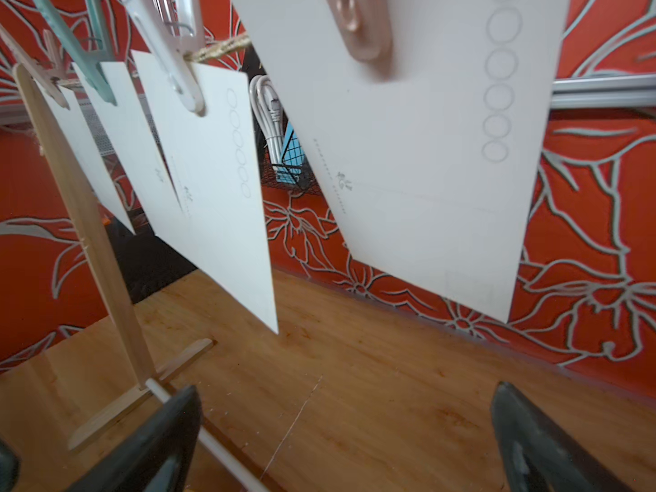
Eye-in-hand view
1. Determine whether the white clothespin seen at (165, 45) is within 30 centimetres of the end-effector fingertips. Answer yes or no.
Yes.
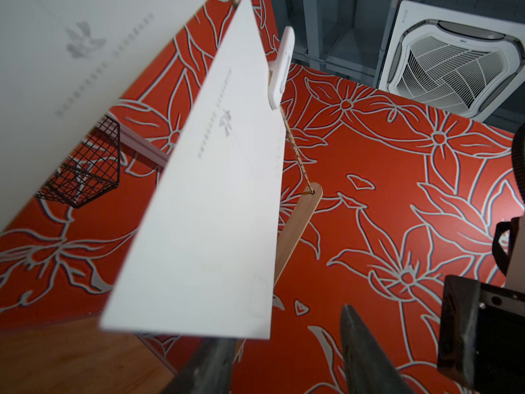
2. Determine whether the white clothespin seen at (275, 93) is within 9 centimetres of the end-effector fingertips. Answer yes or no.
No.
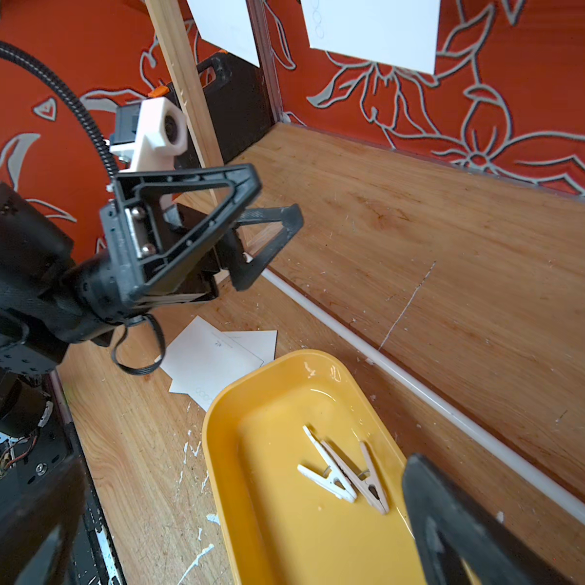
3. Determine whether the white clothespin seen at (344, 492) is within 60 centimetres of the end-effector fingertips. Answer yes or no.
Yes.
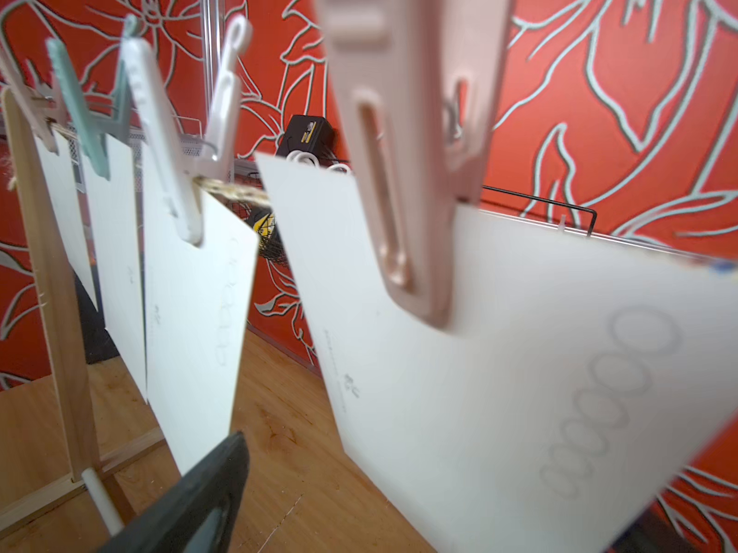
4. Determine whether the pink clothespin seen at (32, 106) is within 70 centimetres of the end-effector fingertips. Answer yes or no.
Yes.
